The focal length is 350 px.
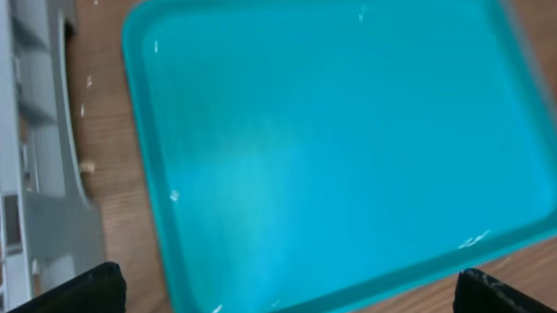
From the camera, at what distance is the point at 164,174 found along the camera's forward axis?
28.5cm

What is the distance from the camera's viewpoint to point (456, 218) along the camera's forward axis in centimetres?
33.0

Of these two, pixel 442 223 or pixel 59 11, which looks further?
pixel 442 223

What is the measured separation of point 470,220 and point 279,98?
0.222 m

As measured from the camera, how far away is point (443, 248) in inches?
12.64

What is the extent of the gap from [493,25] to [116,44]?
0.408 m

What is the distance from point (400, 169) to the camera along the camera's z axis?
1.086 ft

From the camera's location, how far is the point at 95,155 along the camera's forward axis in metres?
0.282

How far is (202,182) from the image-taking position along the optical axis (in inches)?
11.48

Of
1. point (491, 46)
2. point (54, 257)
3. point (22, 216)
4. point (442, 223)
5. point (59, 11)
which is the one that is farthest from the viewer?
point (491, 46)

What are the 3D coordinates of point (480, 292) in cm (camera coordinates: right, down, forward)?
(4.9, 3.3, 8.1)

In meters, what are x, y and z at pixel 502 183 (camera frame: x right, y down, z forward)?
(0.234, 0.028, 0.350)

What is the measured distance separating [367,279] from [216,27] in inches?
10.56

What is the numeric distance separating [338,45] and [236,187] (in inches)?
7.01

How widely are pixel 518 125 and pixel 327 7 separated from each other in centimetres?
24.7

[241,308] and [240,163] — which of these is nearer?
[241,308]

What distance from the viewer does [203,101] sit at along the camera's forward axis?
308 millimetres

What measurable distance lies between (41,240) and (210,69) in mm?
191

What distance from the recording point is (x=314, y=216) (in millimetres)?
304

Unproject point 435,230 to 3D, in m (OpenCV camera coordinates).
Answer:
(0.150, 0.071, 0.323)

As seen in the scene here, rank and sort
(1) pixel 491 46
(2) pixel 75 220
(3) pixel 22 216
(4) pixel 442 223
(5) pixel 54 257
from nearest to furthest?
(3) pixel 22 216 < (5) pixel 54 257 < (2) pixel 75 220 < (4) pixel 442 223 < (1) pixel 491 46

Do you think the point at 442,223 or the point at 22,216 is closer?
the point at 22,216

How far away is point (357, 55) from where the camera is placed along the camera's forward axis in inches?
13.85
